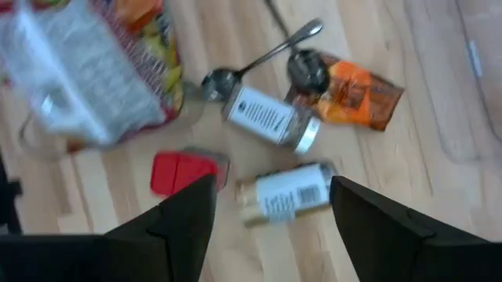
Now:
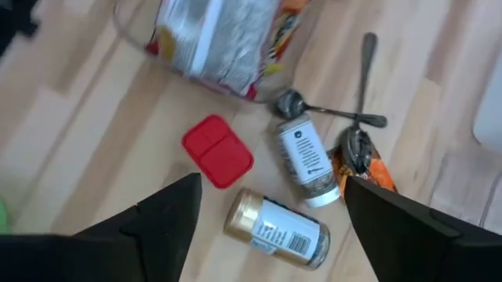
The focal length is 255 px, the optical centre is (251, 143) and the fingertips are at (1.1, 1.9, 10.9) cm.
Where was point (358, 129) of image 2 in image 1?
[297, 52]
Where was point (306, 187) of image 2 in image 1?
[284, 143]
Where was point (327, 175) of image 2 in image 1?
[295, 118]
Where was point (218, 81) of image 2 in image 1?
[134, 131]
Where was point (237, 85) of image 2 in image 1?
[149, 120]
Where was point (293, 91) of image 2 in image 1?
[213, 73]
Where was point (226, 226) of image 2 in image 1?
[244, 222]
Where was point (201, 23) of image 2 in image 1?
[73, 104]
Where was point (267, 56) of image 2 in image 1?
[155, 75]
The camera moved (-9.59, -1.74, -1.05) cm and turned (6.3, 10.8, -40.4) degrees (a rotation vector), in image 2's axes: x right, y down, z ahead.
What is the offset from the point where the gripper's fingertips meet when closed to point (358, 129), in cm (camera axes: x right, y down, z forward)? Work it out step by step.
In image 1: (297, 52)
Lens distortion: small
Without the rotation = (297, 52) rotated by (-6.3, -10.8, 40.4) degrees = (287, 115)
Disparity in x = 287 - 358 = -71 px
Pixels from centre = 287 - 251 = 36 px
Depth = (focal length × move right - pixels from centre × move ahead) / disparity = (255 × (-9.59) - 36 × (-1.05)) / (-71) = (-2445.45 - (-37.8)) / (-71) = -2407.65 / (-71) = 33.9 cm
Right of the camera = (x - centre x) × depth / focal length = (358 - 251) × 33.9 / 255 = 14.2 cm
Down from the camera = (y - centre y) × depth / focal length = (129 - 143) × 33.9 / 255 = -1.9 cm
From the fingertips = (right, down, depth) - fingertips = (14.2, -1.9, 33.9) - (1.1, 1.9, 10.9) = (13.1, -3.8, 23.0) cm
Between the fingers? no
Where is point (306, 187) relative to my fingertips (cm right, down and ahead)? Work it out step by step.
In image 1: (284, 143)
Lens distortion: small
Without the rotation = (284, 143) rotated by (-6.3, -10.8, 40.4) degrees = (222, 174)
Disparity in x = 222 - 306 = -84 px
Pixels from centre = 222 - 251 = -29 px
Depth = (focal length × move right - pixels from centre × move ahead) / disparity = (255 × (-9.59) - (-29) × (-1.05)) / (-84) = (-2445.45 - 30.45) / (-84) = -2475.9 / (-84) = 29.5 cm
Right of the camera = (x - centre x) × depth / focal length = (306 - 251) × 29.5 / 255 = 6.4 cm
Down from the camera = (y - centre y) × depth / focal length = (187 - 143) × 29.5 / 255 = 5.1 cm
From the fingertips = (right, down, depth) - fingertips = (6.4, 5.1, 29.5) - (1.1, 1.9, 10.9) = (5.3, 3.2, 18.6) cm
Between the fingers? no
